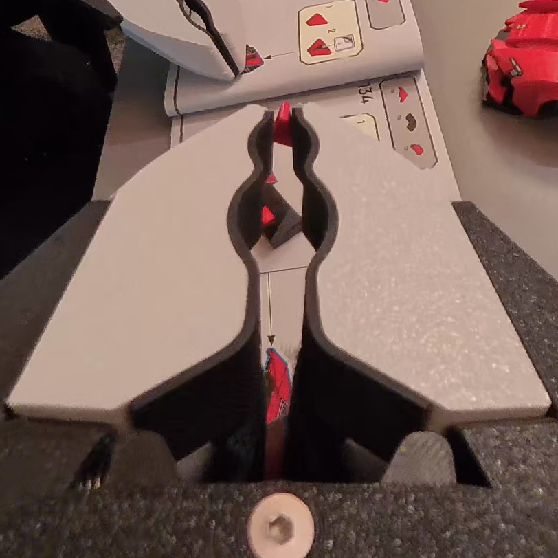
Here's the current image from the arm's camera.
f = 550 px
which is nearer, the spot at pixel <198, 207> or the spot at pixel <420, 496>

That's the spot at pixel <420, 496>.

how far away is the spot at pixel <471, 25> from the camera in this shot

It's roughly 25.3cm from the lens.

Report the depth value at the spot at pixel <431, 146>.

About 23.0cm from the camera.

Compute the norm of the vector from the spot at pixel <471, 25> to the spot at pixel <236, 305>.

Roughly 24.1cm in a straight line.

how far away is the spot at pixel <7, 308> from the camera in this shot

7.9cm.

camera to the spot at pixel <523, 154> distance pls

Somewhere near 22.1cm.

What's the depth of the spot at pixel <236, 305> in this frame?

7.9cm, roughly.

